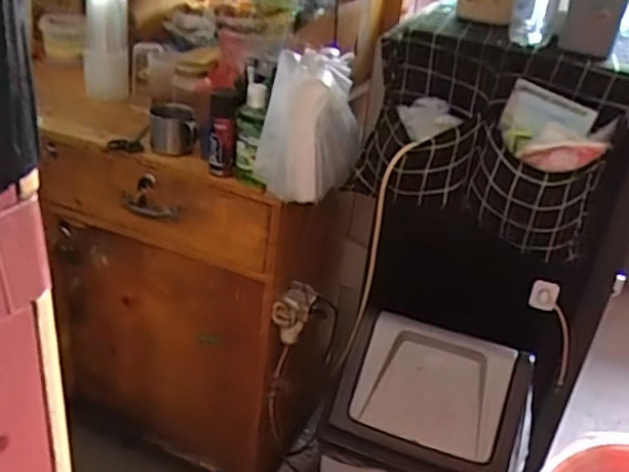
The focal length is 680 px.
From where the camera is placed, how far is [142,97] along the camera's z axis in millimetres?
1540

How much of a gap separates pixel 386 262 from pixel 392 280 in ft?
0.142

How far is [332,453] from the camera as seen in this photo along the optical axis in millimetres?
1123

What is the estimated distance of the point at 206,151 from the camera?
4.127 ft

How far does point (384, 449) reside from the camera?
1078 mm

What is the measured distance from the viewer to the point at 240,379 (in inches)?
56.69

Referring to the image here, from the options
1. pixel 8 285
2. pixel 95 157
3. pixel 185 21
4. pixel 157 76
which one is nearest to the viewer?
pixel 8 285

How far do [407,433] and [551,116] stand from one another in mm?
544

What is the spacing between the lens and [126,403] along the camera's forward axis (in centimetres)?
167.5

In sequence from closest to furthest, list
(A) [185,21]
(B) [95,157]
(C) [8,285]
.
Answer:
(C) [8,285], (B) [95,157], (A) [185,21]

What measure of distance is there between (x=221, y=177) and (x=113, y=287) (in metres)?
0.459

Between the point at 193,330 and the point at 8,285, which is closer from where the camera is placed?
the point at 8,285

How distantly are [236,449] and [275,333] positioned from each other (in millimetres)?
366

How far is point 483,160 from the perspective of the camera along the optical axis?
1.092m

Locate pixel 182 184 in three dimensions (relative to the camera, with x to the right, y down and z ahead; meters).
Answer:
(-0.249, -0.097, 1.269)

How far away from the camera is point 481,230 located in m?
1.127

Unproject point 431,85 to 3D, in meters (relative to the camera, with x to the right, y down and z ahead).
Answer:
(0.199, -0.255, 1.146)

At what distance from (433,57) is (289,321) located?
0.554m

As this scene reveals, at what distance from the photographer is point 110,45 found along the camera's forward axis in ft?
4.973

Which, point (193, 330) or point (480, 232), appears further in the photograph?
point (193, 330)

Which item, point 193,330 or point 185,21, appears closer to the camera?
point 193,330

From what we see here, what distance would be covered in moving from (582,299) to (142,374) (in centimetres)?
100.0

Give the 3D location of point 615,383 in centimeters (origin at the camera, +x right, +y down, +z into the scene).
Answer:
(95.3, 46.7, 214.0)
